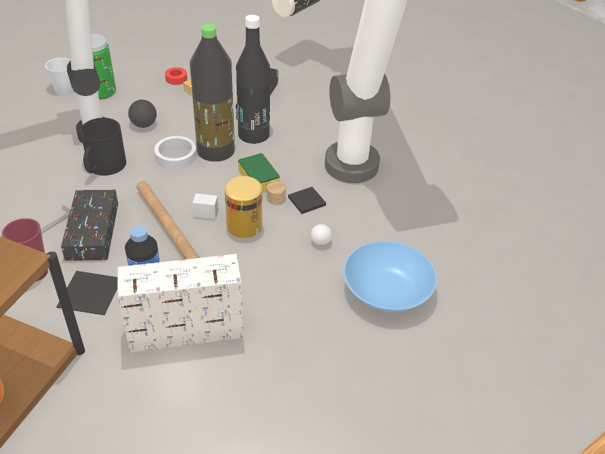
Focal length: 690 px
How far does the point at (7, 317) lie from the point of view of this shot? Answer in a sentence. It's roughly 1.22m from the lens.
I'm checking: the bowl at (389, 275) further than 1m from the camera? yes
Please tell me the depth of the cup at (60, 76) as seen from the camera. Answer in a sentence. The camera is 1.71m from the cup at (60, 76).
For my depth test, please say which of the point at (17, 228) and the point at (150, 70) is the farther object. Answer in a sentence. The farther one is the point at (150, 70).
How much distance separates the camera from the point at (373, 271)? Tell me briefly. About 1.36m from the camera.
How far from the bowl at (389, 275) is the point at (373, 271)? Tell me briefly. Roughly 0.03m in a straight line.
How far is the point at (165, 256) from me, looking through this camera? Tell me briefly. Roughly 1.37m.
